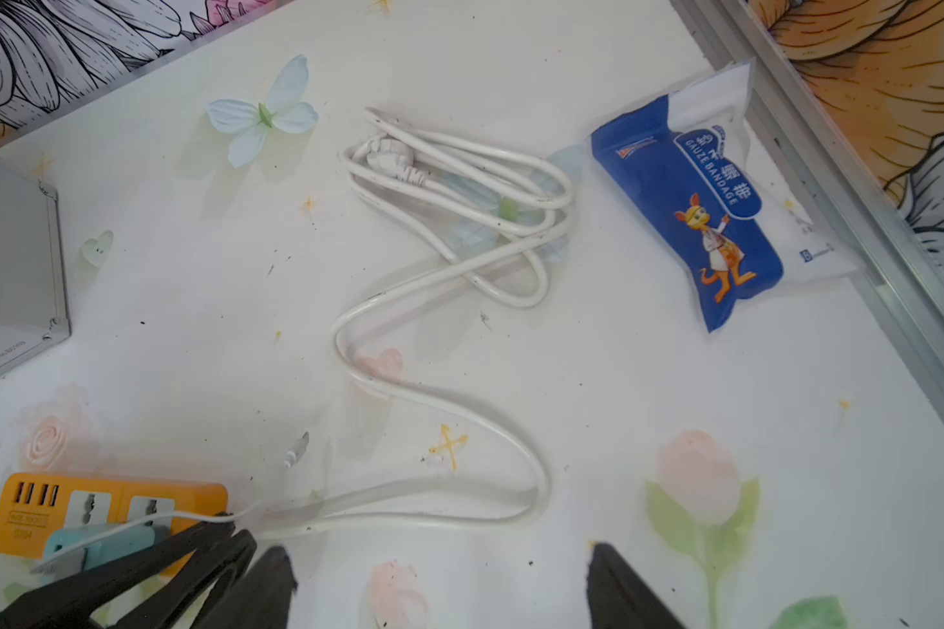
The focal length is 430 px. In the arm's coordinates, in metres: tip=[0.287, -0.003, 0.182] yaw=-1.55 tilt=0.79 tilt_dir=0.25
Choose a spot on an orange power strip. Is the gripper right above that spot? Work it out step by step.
Orange power strip: pixel (47, 503)
Spot straight below the gripper: (507, 496)
Offset right in the image ≈ -0.311 m
Offset up in the image ≈ -0.010 m
Image right, in the arm's axes = (cos(yaw), sin(yaw)) = (cos(-1.55), sin(-1.55)) = (0.021, -1.000)
Image up, in the arm's axes = (-sin(yaw), cos(yaw)) = (1.000, 0.021)
Move = offset right × image right + offset up × image up = -0.311 × (0.021, -1.000) + (-0.010) × (1.000, 0.021) = (-0.017, 0.311) m
Target = tip + move = (0.287, -0.003) + (-0.017, 0.311) = (0.270, 0.308) m
Length of the move = √((-0.017)² + 0.311²) = 0.311 m
Lined up (within 0.02 m)? 0.311 ≥ 0.02, so no
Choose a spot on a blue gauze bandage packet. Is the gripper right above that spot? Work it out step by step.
Blue gauze bandage packet: pixel (721, 208)
Spot straight below the gripper: (507, 496)
Offset right in the image ≈ 0.131 m
Offset up in the image ≈ 0.149 m
Image right, in the arm's axes = (cos(yaw), sin(yaw)) = (cos(-1.55), sin(-1.55)) = (0.021, -1.000)
Image up, in the arm's axes = (-sin(yaw), cos(yaw)) = (1.000, 0.021)
Move = offset right × image right + offset up × image up = 0.131 × (0.021, -1.000) + 0.149 × (1.000, 0.021) = (0.152, -0.128) m
Target = tip + move = (0.287, -0.003) + (0.152, -0.128) = (0.439, -0.131) m
Length of the move = √(0.152² + (-0.128)²) = 0.199 m
Lined up (within 0.02 m)? 0.199 ≥ 0.02, so no
